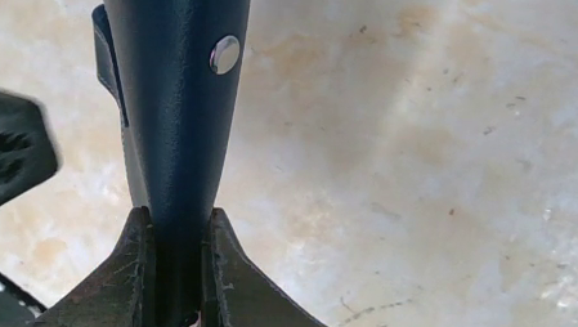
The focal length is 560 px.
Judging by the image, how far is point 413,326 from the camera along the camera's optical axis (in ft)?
0.779

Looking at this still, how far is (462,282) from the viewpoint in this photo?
23.0cm

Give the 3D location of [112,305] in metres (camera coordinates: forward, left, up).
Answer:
(0.081, 0.026, -0.021)

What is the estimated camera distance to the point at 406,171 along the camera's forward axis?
0.756ft

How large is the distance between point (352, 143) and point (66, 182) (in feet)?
0.483

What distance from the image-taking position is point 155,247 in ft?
0.368

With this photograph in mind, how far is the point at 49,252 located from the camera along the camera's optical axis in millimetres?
285

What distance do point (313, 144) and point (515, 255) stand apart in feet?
0.282

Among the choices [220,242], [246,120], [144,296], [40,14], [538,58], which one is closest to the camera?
[144,296]

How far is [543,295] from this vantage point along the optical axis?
0.223 metres

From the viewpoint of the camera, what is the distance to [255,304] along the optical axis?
0.280 feet

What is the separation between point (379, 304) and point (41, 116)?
0.192m

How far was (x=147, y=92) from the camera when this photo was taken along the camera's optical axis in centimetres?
9.6

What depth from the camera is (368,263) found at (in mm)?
239

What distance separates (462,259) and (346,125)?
0.068 meters

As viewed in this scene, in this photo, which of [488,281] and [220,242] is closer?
[220,242]

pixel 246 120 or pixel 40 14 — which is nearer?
pixel 246 120

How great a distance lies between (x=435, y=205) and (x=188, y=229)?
13.8 cm

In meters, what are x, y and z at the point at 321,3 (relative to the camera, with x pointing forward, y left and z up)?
(0.230, -0.012, 0.066)

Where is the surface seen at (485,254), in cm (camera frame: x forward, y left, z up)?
(22.7, -7.3, -3.4)

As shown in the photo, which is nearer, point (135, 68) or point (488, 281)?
point (135, 68)

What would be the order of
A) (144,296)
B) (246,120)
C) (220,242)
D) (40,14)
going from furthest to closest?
(40,14), (246,120), (220,242), (144,296)

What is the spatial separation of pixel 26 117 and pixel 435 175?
0.181 meters
